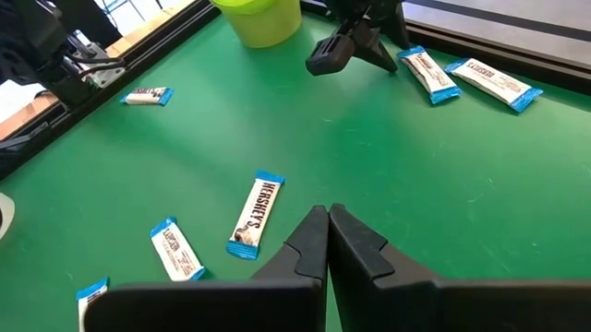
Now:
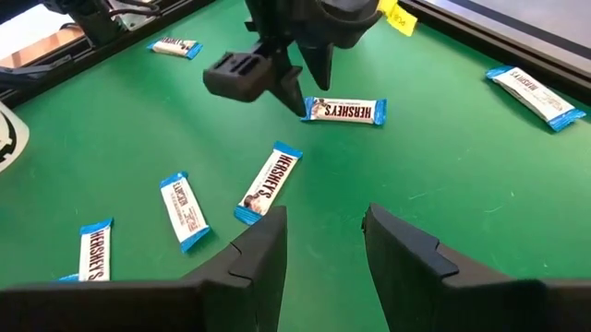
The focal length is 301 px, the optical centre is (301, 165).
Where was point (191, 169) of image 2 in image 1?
[178, 213]
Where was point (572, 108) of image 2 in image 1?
[529, 88]
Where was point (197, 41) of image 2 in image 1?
[167, 86]
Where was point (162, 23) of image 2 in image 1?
[131, 76]
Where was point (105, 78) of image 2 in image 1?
[84, 139]
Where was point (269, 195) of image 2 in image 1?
[258, 225]
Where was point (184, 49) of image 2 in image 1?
[156, 96]
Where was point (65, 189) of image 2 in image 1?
[56, 256]
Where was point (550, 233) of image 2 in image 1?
[533, 211]
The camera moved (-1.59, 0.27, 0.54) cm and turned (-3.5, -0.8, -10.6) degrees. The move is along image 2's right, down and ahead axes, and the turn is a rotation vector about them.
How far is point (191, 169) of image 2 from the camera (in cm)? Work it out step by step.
In image 1: (178, 213)
Lens distortion: small
Without the rotation = (178, 213) rotated by (3.5, 0.8, 10.6) degrees = (179, 171)
Shift in x = 179 − 191 = -12 px
Pixels from centre = 179 − 301 = -122 px
Depth = (focal length × move right − pixels from centre × move ahead) / shift = (301 × (-1.59) − (-122) × 0.54) / (-12) = (-478.59 − (-65.88)) / (-12) = -412.71 / (-12) = 34.4 cm
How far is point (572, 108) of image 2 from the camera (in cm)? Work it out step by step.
In image 1: (529, 88)
Lens distortion: small
Without the rotation = (529, 88) rotated by (3.5, 0.8, 10.6) degrees = (551, 112)
Shift in x = 551 − 572 = -21 px
Pixels from centre = 551 − 301 = 250 px
Depth = (focal length × move right − pixels from centre × move ahead) / shift = (301 × (-1.59) − 250 × 0.54) / (-21) = (-478.59 − 135) / (-21) = -613.59 / (-21) = 29.2 cm
